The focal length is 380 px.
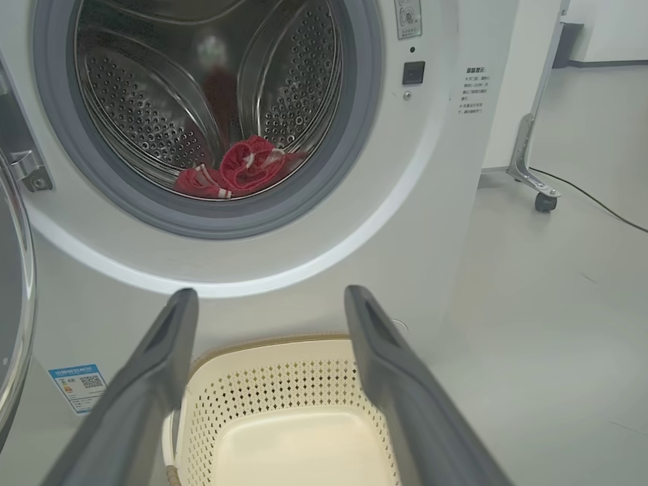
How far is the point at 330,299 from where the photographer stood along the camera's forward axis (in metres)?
0.45

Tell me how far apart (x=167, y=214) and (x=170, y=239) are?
2.9cm

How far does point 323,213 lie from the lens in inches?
15.84

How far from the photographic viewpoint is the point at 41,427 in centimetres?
41.0

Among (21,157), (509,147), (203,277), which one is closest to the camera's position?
(21,157)

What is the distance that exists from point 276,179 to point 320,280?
12.8cm

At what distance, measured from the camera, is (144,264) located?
1.215ft

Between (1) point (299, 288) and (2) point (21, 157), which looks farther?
(1) point (299, 288)

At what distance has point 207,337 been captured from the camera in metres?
0.44

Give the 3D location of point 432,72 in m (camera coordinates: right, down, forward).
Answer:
(0.097, -0.155, 0.360)

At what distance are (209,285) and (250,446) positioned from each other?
231 mm

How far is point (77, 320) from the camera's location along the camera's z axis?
1.267 feet

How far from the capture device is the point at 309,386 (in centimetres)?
49.7

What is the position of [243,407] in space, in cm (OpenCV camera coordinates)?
(-10.9, 22.4, 49.0)

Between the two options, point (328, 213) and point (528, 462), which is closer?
point (328, 213)

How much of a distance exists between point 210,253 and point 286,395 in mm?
235

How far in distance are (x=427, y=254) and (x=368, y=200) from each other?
10.1 cm

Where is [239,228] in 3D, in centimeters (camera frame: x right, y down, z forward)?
(-8.8, -1.6, 38.5)

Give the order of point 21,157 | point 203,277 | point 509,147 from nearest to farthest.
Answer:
point 21,157, point 203,277, point 509,147

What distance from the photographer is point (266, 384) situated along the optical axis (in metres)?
0.48

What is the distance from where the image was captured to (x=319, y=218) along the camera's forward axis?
404 millimetres

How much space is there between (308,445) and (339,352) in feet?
0.45

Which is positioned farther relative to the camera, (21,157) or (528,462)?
(528,462)
